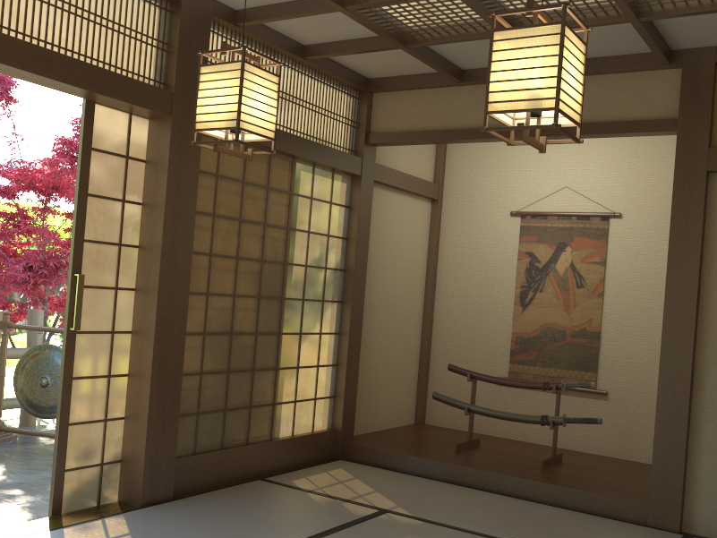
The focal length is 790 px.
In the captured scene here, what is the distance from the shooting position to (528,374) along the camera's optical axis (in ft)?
22.6

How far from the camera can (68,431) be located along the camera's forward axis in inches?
168

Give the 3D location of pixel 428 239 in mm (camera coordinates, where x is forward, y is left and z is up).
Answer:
(7415, -650, 275)

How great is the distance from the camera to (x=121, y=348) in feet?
14.9

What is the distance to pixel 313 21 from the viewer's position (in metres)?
5.05

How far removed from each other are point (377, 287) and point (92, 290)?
2836 millimetres

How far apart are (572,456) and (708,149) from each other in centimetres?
271

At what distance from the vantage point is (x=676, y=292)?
16.2ft

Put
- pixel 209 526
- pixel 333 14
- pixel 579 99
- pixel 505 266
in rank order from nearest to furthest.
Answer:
pixel 579 99 → pixel 209 526 → pixel 333 14 → pixel 505 266

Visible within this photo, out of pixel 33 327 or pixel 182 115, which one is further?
pixel 33 327

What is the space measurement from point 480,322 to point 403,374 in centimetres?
84

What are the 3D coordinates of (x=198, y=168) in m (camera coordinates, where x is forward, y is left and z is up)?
(4.72, 0.95, 0.60)

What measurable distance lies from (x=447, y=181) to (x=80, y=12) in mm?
4087

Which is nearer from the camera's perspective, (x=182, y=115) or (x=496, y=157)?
(x=182, y=115)

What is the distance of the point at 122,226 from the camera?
450 centimetres

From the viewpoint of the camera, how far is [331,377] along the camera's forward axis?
20.3ft

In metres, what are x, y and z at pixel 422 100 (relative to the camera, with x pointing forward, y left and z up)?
(6.09, -0.48, 1.28)

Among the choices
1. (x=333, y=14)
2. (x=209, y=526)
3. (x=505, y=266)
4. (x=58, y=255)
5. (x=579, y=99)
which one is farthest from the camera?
(x=58, y=255)

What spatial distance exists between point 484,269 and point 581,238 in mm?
911

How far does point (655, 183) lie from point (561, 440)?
226 centimetres

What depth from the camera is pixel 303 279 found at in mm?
5826

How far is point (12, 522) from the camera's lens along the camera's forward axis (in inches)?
171

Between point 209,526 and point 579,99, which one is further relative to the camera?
point 209,526
